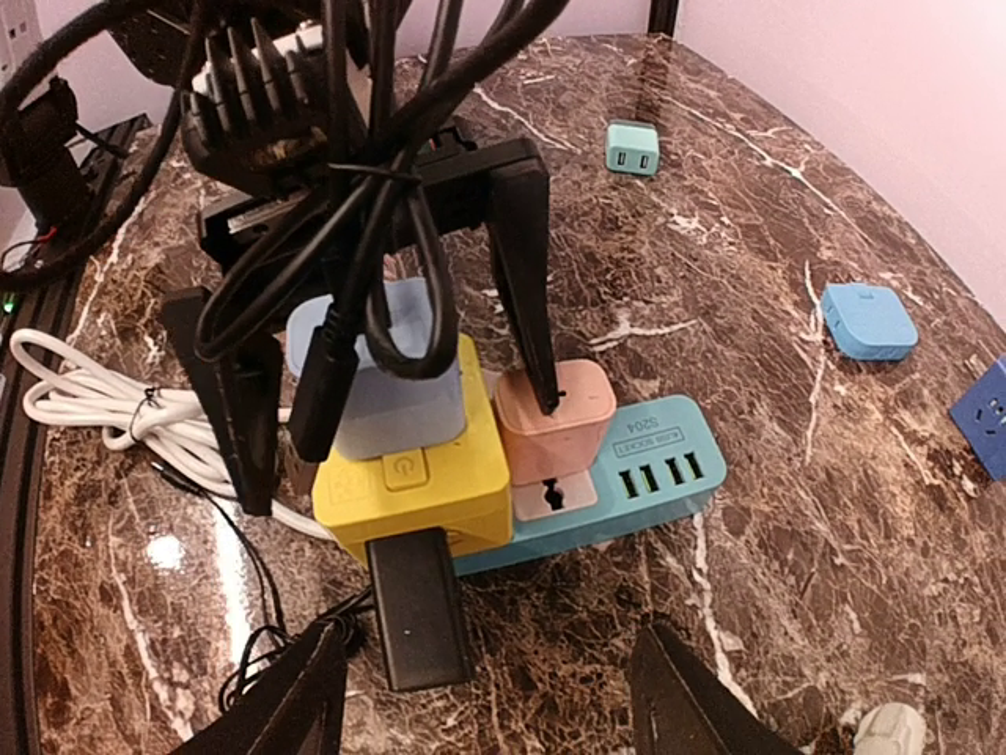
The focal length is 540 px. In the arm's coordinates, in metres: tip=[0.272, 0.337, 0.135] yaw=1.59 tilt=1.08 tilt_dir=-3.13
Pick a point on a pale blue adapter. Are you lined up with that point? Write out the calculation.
Pale blue adapter: pixel (393, 416)
Going straight down, the gripper lands at: (491, 689)
Error right in the picture ≈ -0.026 m
Error up in the picture ≈ 0.063 m
Picture right, in the arm's axes = (cos(yaw), sin(yaw)) = (cos(1.59), sin(1.59)) = (-0.019, 1.000)
Picture up, in the arm's axes = (-sin(yaw), cos(yaw)) = (-1.000, -0.019)
Move = error right × picture right + error up × picture up = -0.026 × (-0.019, 1.000) + 0.063 × (-1.000, -0.019) = (-0.063, -0.027) m
Goal = tip + move = (0.272, 0.337) + (-0.063, -0.027) = (0.209, 0.310) m
Length of the move = √((-0.063)² + (-0.027)²) = 0.069 m
Lined up (within 0.02 m)? 0.069 ≥ 0.02, so no
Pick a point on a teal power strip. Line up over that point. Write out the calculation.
Teal power strip: pixel (657, 471)
Going straight down, the gripper lands at: (491, 689)
Error right in the picture ≈ 0.072 m
Error up in the picture ≈ 0.085 m
Picture right, in the arm's axes = (cos(yaw), sin(yaw)) = (cos(1.59), sin(1.59)) = (-0.019, 1.000)
Picture up, in the arm's axes = (-sin(yaw), cos(yaw)) = (-1.000, -0.019)
Move = error right × picture right + error up × picture up = 0.072 × (-0.019, 1.000) + 0.085 × (-1.000, -0.019) = (-0.086, 0.070) m
Goal = tip + move = (0.272, 0.337) + (-0.086, 0.070) = (0.186, 0.407) m
Length of the move = √((-0.086)² + 0.070²) = 0.111 m
Lined up to begin with (within 0.02 m)? 0.111 ≥ 0.02, so no
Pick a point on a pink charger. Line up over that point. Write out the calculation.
Pink charger: pixel (560, 444)
Going straight down, the gripper lands at: (491, 689)
Error right in the picture ≈ 0.026 m
Error up in the picture ≈ 0.082 m
Picture right, in the arm's axes = (cos(yaw), sin(yaw)) = (cos(1.59), sin(1.59)) = (-0.019, 1.000)
Picture up, in the arm's axes = (-sin(yaw), cos(yaw)) = (-1.000, -0.019)
Move = error right × picture right + error up × picture up = 0.026 × (-0.019, 1.000) + 0.082 × (-1.000, -0.019) = (-0.082, 0.024) m
Goal = tip + move = (0.272, 0.337) + (-0.082, 0.024) = (0.190, 0.361) m
Length of the move = √((-0.082)² + 0.024²) = 0.085 m
Lined up to begin with (within 0.02 m)? 0.085 ≥ 0.02, so no
